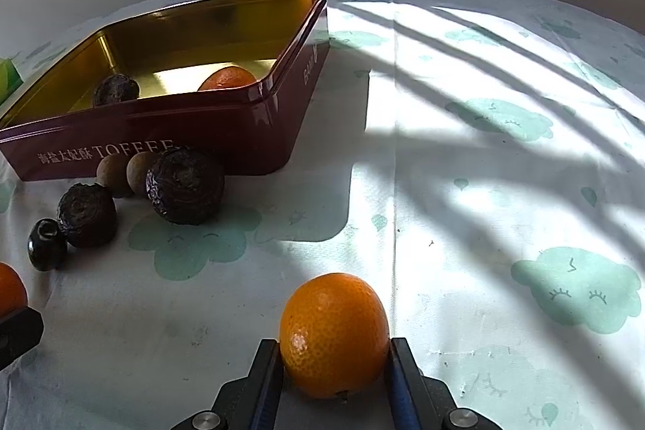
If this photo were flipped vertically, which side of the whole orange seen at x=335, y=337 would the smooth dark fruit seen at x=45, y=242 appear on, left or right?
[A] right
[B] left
B
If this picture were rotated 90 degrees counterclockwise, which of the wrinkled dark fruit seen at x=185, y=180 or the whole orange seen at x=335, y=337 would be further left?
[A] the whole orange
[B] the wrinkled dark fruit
B
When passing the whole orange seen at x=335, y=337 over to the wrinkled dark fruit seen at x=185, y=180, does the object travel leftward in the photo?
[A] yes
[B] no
A
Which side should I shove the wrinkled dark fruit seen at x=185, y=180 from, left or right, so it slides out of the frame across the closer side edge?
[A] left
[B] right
B
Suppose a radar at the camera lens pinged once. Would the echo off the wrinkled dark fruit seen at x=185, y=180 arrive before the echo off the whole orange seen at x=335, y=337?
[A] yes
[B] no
B
